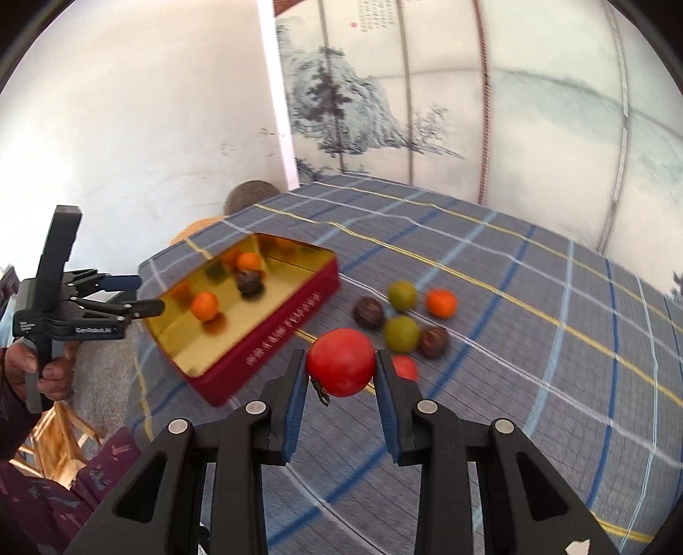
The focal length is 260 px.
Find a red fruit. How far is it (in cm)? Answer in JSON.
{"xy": [340, 359], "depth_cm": 10.4}
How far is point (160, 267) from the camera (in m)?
0.48
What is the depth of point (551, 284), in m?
0.32
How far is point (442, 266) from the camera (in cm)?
37.6
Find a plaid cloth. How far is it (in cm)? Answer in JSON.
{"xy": [525, 287], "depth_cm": 31.8}
